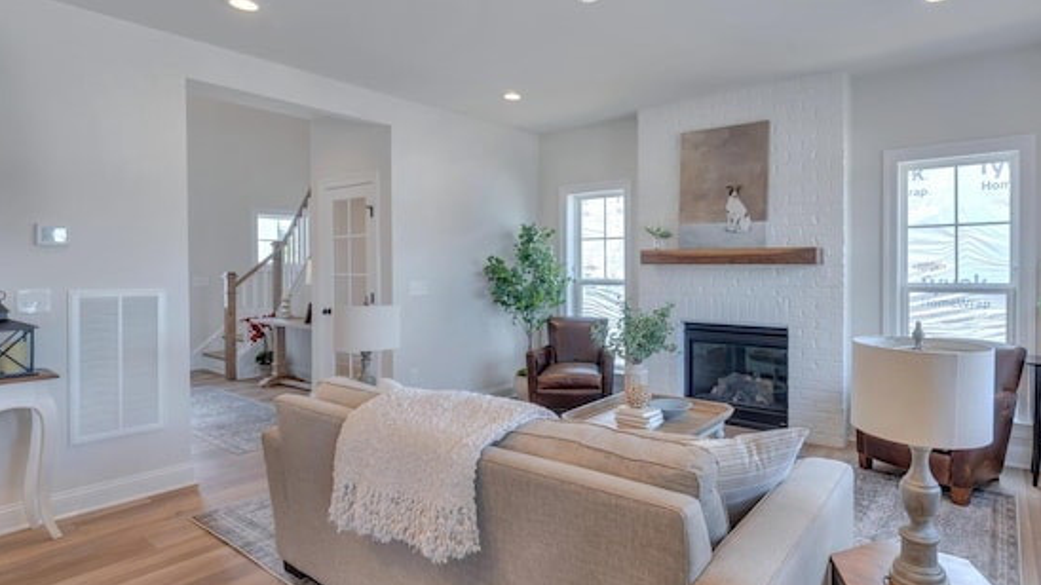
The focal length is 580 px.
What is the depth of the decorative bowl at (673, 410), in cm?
337.3
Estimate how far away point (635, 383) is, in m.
3.238
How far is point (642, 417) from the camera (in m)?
3.104
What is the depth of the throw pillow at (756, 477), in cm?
161.2
